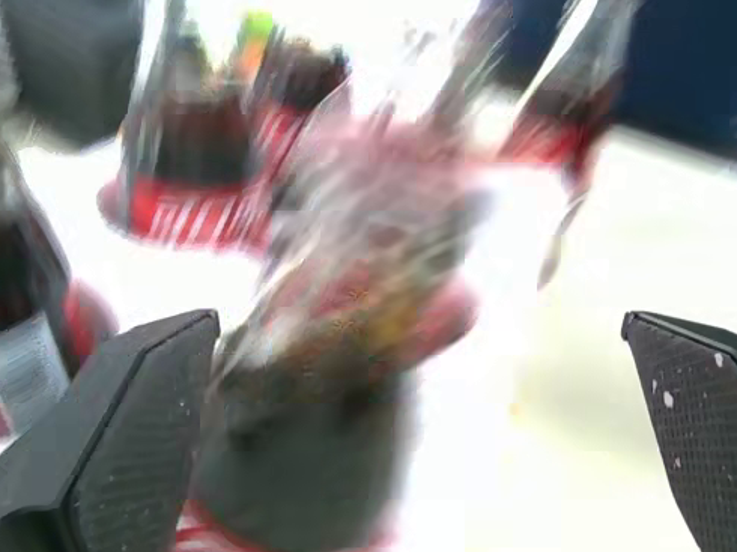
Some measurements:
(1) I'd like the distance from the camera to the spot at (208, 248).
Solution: 195 mm.
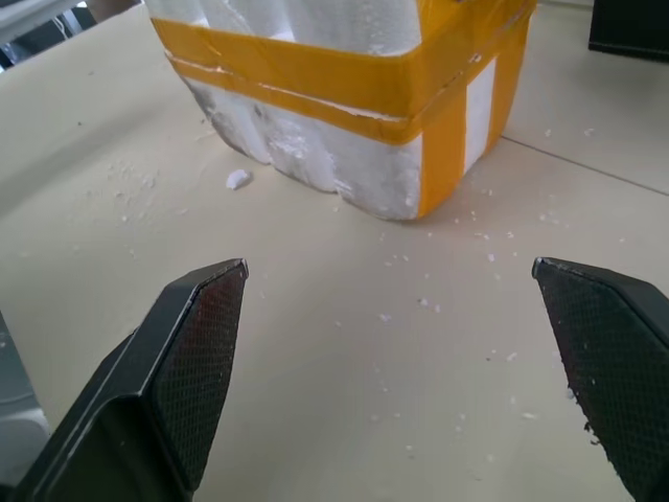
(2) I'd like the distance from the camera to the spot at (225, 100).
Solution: 326 mm.
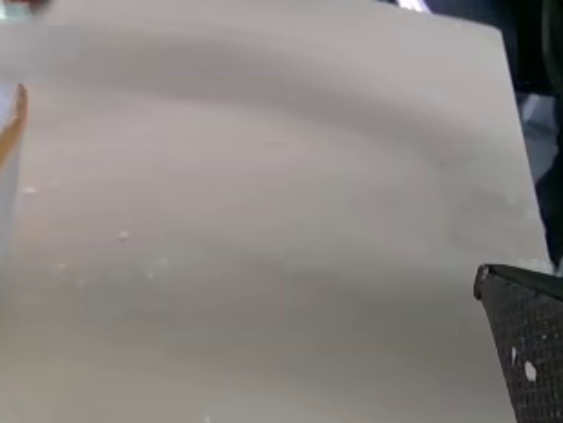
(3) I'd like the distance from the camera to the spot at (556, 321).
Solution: 91 mm.
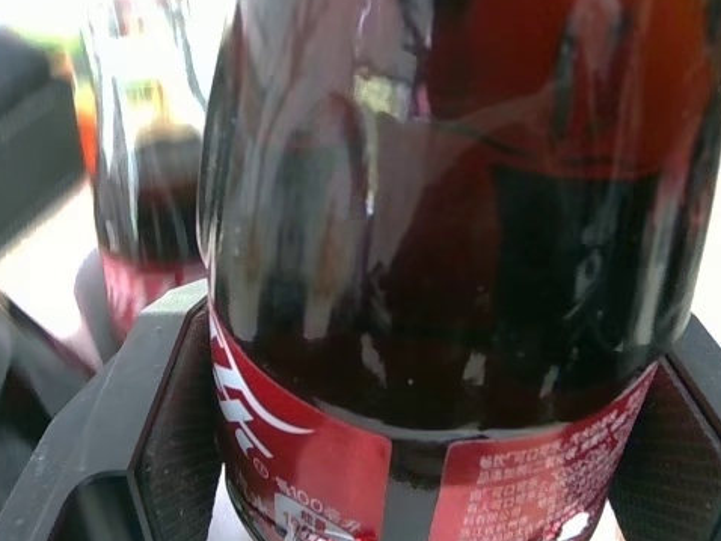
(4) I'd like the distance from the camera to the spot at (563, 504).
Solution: 66 mm.
